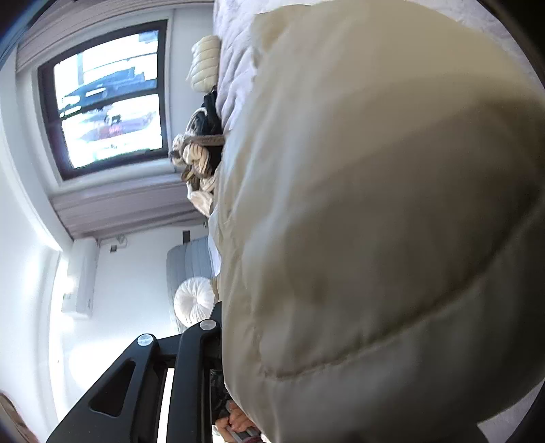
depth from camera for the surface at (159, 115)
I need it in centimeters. about 139 cm
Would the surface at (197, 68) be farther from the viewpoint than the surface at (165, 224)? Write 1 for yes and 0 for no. 0
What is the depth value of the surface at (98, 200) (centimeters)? about 151 cm
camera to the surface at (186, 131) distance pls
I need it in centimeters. about 84 cm
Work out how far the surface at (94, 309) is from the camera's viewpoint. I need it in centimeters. about 140 cm
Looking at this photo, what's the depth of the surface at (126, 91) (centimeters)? about 116 cm
